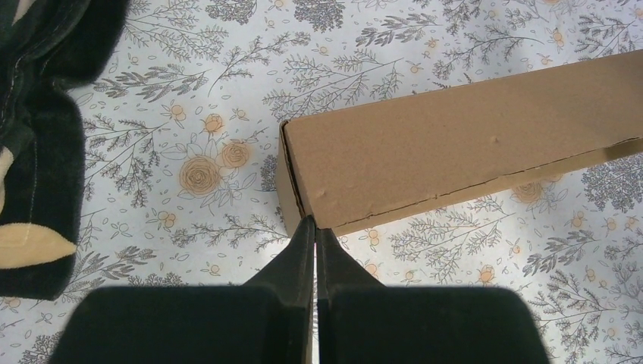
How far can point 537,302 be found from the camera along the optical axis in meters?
0.36

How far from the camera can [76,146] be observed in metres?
0.31

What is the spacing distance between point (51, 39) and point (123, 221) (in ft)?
0.58

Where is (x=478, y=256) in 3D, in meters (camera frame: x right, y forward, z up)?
(0.173, 0.360, -0.079)

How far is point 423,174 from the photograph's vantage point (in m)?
0.14

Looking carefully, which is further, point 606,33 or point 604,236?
point 606,33

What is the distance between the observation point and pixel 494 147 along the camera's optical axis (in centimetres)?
15.4

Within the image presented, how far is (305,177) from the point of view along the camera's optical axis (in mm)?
143

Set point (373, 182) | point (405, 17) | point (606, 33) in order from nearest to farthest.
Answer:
point (373, 182), point (405, 17), point (606, 33)

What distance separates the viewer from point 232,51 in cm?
34.6

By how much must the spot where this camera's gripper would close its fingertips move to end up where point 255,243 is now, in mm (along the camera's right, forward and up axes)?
(-65, 175, -39)

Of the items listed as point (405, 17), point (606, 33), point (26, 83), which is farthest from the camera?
point (606, 33)

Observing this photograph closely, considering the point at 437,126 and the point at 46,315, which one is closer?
the point at 437,126

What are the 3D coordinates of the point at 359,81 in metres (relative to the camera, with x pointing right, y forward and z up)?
(0.041, 0.365, 0.116)

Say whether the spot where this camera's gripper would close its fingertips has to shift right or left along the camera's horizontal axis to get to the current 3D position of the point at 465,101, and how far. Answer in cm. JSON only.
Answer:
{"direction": "right", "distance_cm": 7.5}

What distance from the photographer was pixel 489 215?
1.206ft

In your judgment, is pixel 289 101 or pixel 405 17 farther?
pixel 405 17

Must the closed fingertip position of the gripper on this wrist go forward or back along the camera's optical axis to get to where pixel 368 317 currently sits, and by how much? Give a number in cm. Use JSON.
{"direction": "back", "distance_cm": 11.7}

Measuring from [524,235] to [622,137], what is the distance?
241mm

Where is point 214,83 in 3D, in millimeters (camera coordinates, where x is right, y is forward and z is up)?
(-114, 339, 106)

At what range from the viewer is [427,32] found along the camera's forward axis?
1.268 feet

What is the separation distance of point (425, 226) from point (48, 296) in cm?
36.1

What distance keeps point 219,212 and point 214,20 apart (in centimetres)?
20.6

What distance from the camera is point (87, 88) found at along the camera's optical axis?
31.9 cm

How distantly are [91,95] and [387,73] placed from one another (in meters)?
0.31

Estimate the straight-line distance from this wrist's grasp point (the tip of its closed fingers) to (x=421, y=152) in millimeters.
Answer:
58

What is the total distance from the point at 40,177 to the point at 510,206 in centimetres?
48.3
